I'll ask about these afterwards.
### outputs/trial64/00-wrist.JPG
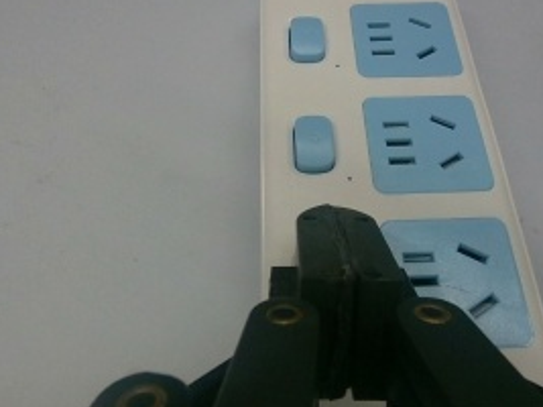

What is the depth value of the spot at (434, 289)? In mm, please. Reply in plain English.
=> From the viewpoint of this photo, the spot at (434, 289) is 108 mm away.
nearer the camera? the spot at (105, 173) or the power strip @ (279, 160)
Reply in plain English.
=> Comparing the spot at (105, 173) with the power strip @ (279, 160), the nearer to the camera is the power strip @ (279, 160).
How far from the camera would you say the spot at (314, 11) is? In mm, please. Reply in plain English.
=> Measured from the camera, the spot at (314, 11) is 157 mm away.
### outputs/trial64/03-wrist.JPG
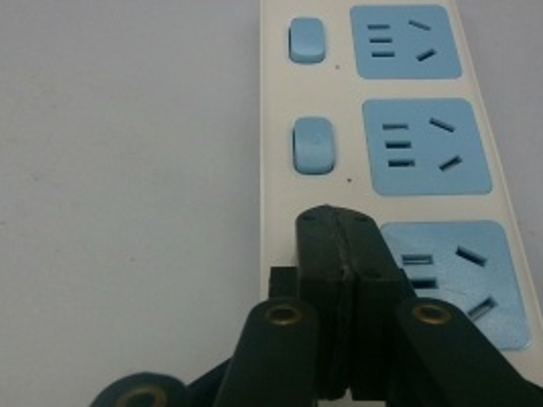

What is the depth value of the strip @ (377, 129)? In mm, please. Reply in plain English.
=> The depth of the strip @ (377, 129) is 133 mm.
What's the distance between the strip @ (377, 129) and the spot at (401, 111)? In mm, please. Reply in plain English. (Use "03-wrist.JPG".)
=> The vector from the strip @ (377, 129) to the spot at (401, 111) has a length of 11 mm.
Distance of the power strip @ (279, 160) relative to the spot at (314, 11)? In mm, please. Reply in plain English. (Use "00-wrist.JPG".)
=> The vector from the spot at (314, 11) to the power strip @ (279, 160) has a length of 63 mm.
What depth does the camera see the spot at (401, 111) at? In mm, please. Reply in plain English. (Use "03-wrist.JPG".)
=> The estimated depth of the spot at (401, 111) from the camera is 136 mm.
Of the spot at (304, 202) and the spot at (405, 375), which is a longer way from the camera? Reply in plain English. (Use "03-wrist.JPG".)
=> Of the spot at (304, 202) and the spot at (405, 375), the camera is farther from the spot at (304, 202).
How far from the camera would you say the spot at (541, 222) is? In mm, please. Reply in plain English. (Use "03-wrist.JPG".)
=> The spot at (541, 222) sits 150 mm from the camera.
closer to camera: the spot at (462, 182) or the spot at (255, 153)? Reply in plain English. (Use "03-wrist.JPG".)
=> Of the spot at (462, 182) and the spot at (255, 153), the shallower in depth is the spot at (462, 182).
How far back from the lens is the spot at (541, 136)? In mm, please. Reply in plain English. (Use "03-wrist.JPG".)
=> The spot at (541, 136) has a depth from the camera of 167 mm.
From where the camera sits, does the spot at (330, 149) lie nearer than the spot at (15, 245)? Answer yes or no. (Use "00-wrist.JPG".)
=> yes
